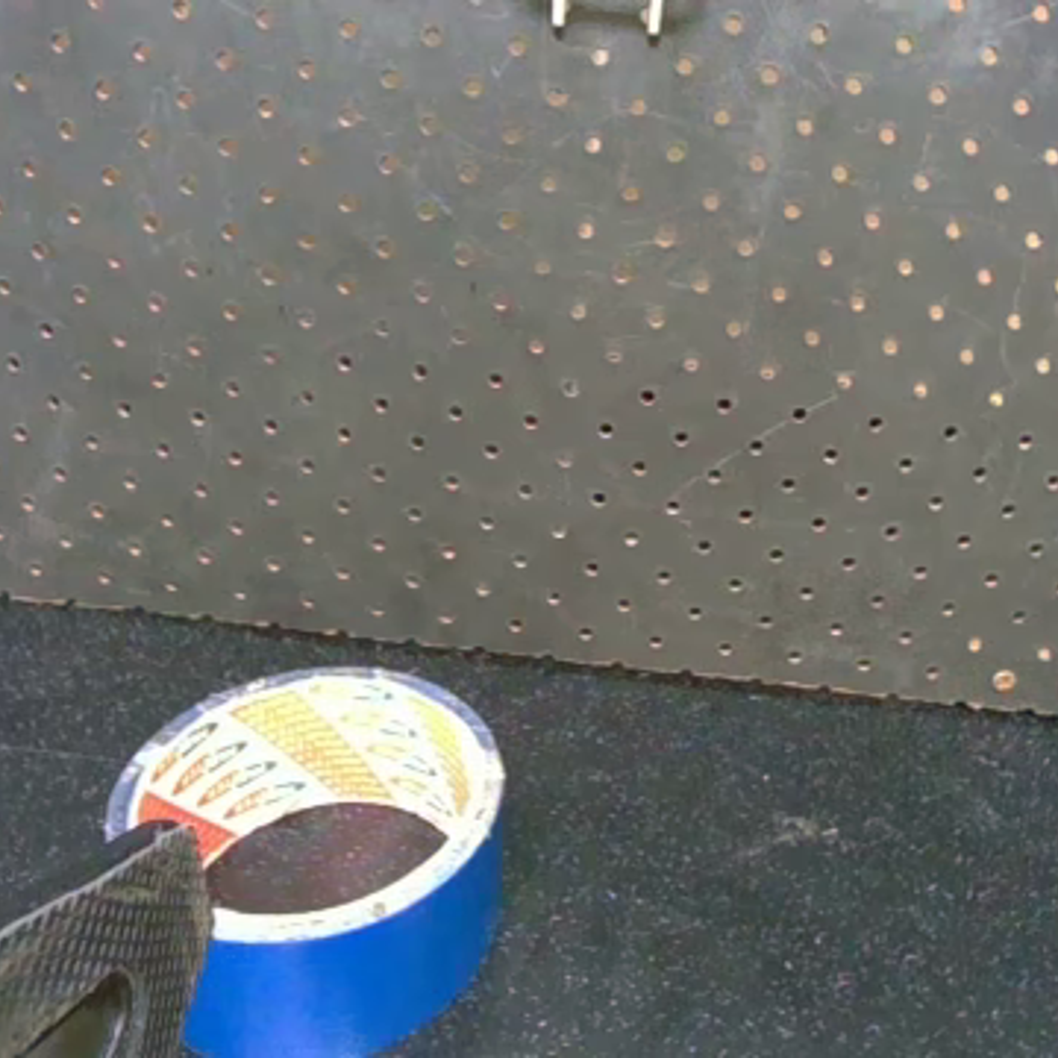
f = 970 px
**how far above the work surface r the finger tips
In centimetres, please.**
~15.1 cm

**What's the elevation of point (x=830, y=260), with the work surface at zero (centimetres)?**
~15.2 cm

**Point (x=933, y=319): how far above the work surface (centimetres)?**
~13.8 cm

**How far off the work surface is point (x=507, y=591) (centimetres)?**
~2.7 cm

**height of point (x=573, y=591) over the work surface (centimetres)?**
~2.9 cm

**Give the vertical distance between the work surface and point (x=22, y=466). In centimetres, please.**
~5.4 cm

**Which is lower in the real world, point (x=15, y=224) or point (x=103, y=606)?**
Point (x=103, y=606)

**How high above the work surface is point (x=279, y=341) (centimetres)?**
~10.8 cm

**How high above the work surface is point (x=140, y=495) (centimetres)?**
~4.7 cm

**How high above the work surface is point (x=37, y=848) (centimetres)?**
~0.0 cm

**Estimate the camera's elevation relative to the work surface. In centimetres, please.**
~22.8 cm

